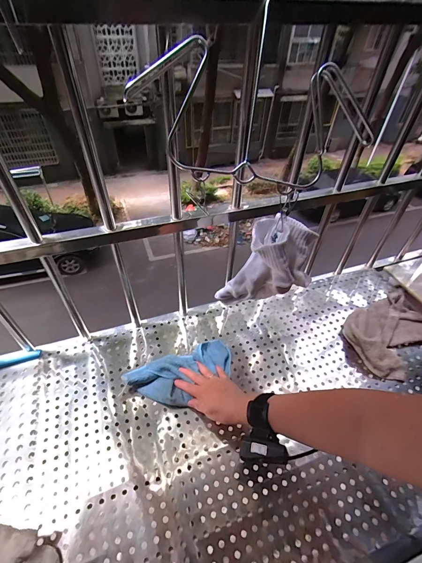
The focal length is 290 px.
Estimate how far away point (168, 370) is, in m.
0.577
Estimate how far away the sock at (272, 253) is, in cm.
47.9
